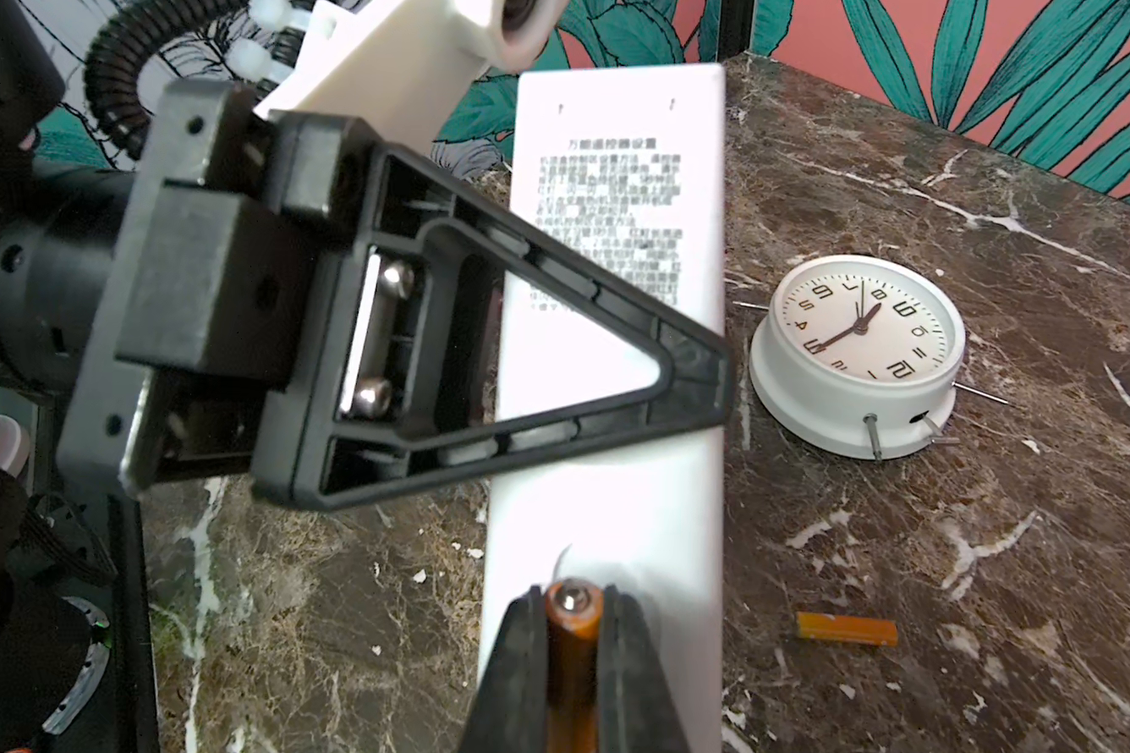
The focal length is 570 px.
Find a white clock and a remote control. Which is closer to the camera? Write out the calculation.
White clock: at (858, 349), depth ≈ 32.3 cm
Remote control: at (617, 515), depth ≈ 11.2 cm
Comparison: 11.2 < 32.3
Closer to the camera: remote control
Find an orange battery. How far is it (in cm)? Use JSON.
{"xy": [571, 674], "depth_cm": 8.5}
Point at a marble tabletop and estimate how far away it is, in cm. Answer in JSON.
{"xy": [1078, 524], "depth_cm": 29.0}
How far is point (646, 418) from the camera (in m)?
0.110
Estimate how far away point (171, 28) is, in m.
0.137
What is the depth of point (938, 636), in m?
0.263
